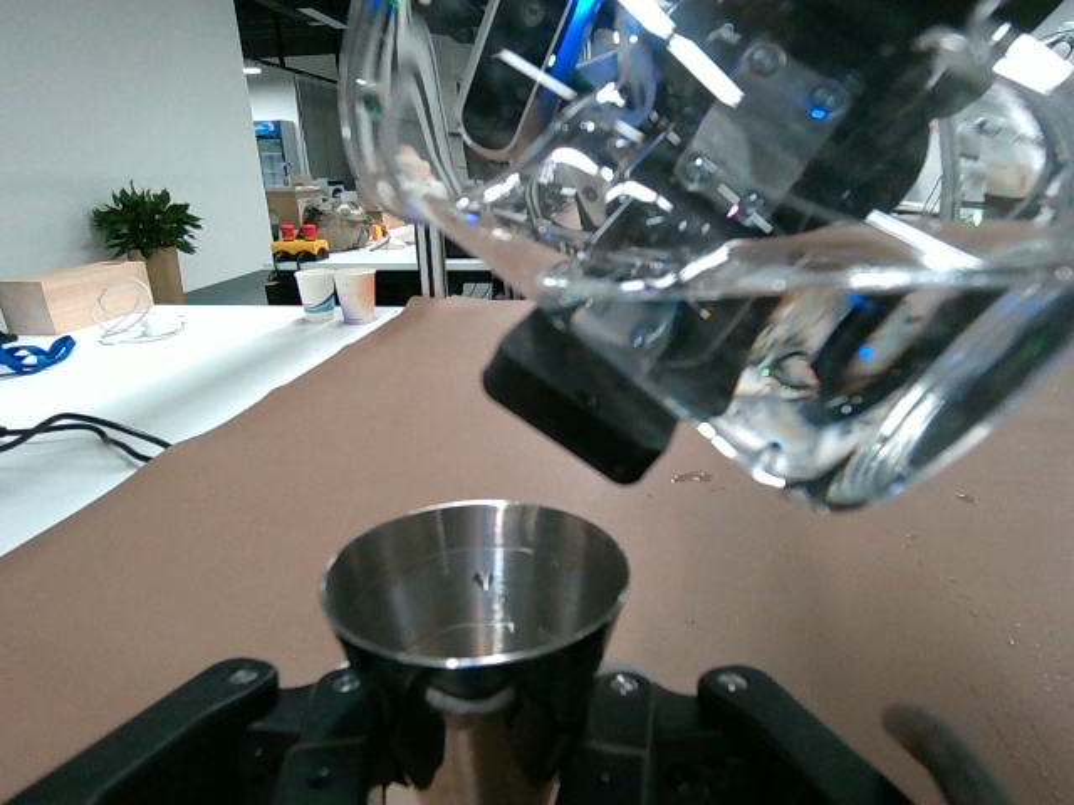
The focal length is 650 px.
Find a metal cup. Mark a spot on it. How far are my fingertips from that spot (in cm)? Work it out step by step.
Where the fingertips would meet: pixel (501, 655), depth ≈ 16.4 cm
Metal cup: pixel (475, 607), depth ≈ 13.9 cm
Forward = object depth - fingertip depth = 13.9 - 16.4 = -2.5 cm
Right of the fingertips ≈ -0.4 cm
Down from the fingertips ≈ -2.0 cm
Straight-line distance = sqrt(forward^2 + right^2 + down^2) = sqrt((-2.5)^2 + (-0.4)^2 + (-2.0)^2) = 3.2 cm
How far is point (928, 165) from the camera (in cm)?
12.5
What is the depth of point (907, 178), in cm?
12.7
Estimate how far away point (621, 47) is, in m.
0.132
